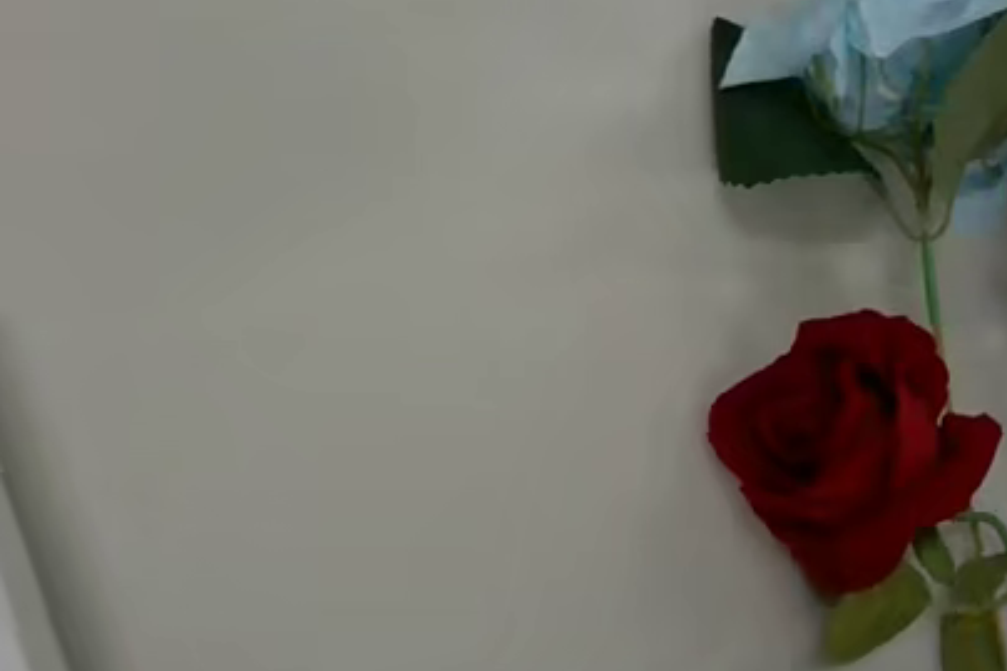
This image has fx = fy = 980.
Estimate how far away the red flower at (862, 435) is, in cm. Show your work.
True span ≈ 7.9 cm
Opposite edges: (761, 516), (946, 369)
Apparent span = √((946 - 761)² + (516 - 369)²) = 236 px
Depth = focal length × true span / apparent span = 980 × 7.9 / 236 = 32.8 cm
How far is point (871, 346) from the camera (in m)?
0.325
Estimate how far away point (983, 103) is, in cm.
35.4
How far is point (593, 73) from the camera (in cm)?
37.5
